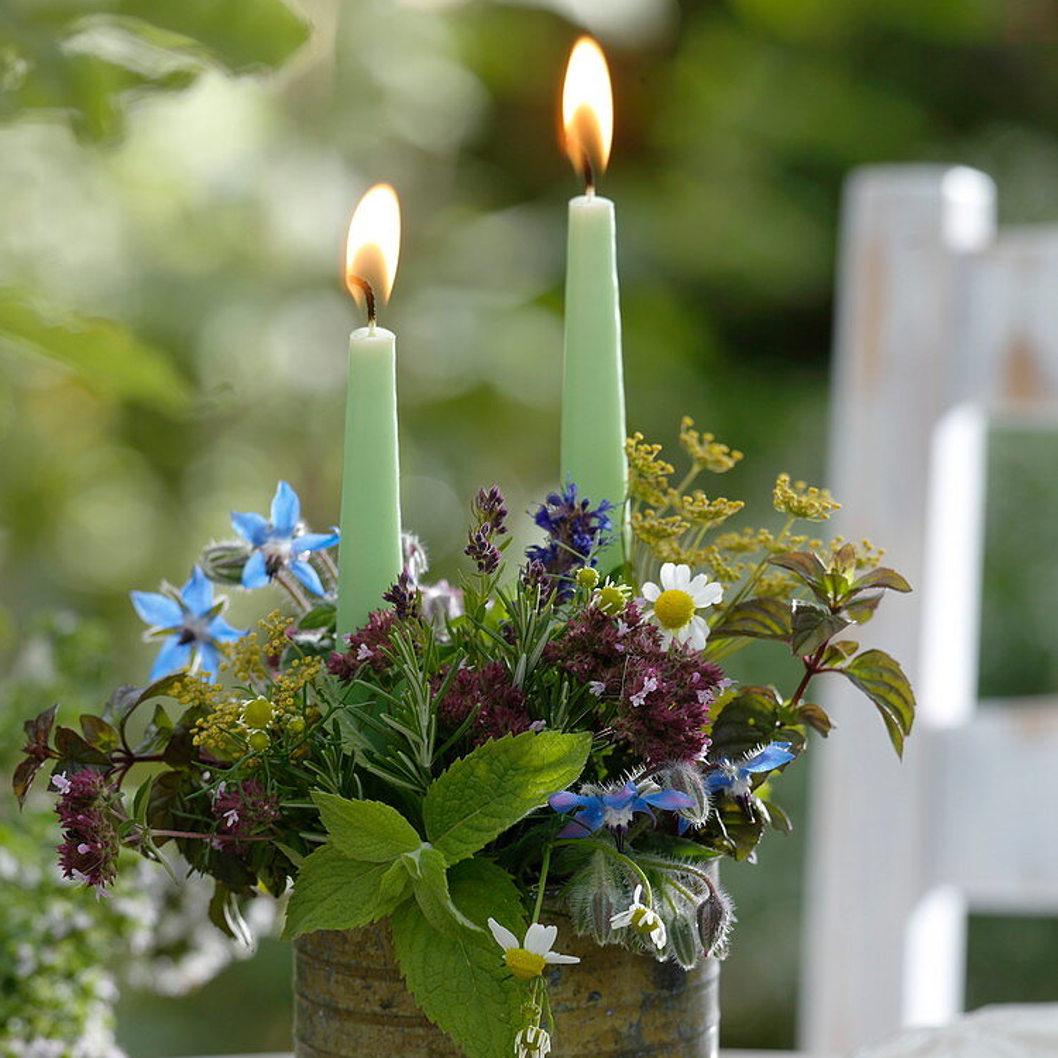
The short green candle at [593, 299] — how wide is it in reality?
13 millimetres
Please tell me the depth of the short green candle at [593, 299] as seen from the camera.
695 millimetres
